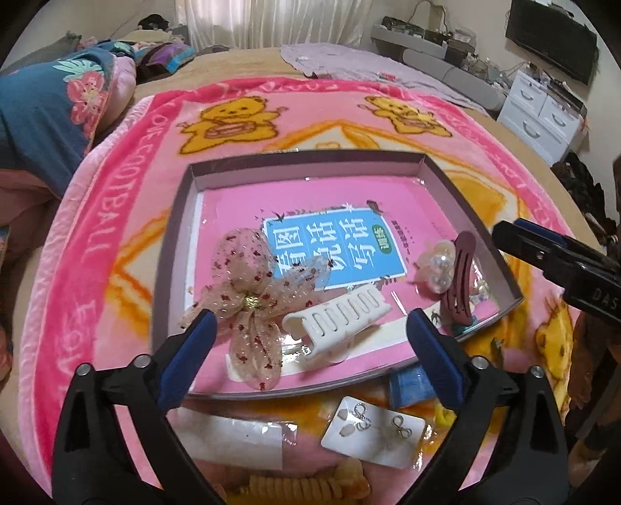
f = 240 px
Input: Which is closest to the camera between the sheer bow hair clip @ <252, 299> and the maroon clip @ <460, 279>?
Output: The sheer bow hair clip, it seems.
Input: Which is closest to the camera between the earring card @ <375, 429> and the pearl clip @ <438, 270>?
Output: The earring card, it seems.
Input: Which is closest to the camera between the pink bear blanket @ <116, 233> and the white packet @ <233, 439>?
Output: The white packet, it seems.
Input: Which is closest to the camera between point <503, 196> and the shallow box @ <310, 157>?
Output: The shallow box @ <310, 157>, it seems.
